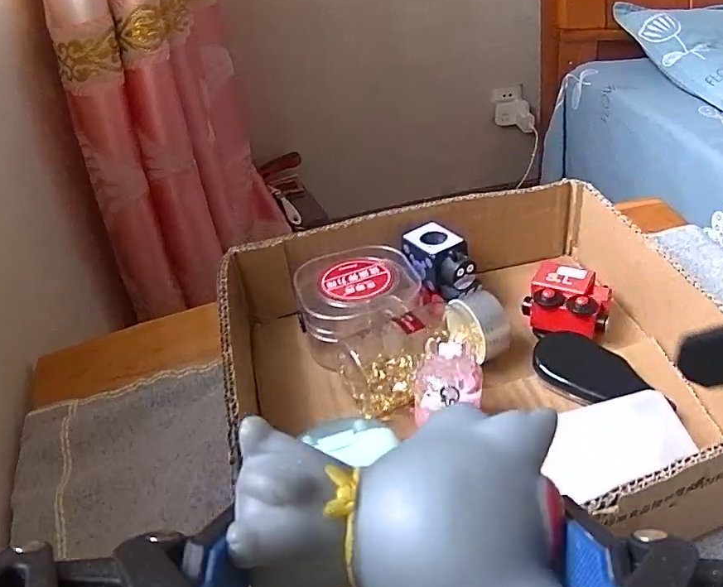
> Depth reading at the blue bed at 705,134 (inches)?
35.6 in
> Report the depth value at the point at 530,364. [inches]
14.0 in
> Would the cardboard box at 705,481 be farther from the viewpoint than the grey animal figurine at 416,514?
yep
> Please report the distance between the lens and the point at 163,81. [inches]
24.2 in
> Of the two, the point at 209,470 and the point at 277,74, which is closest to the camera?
the point at 209,470
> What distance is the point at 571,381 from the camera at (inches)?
12.4 in
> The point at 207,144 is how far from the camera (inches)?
29.5 in
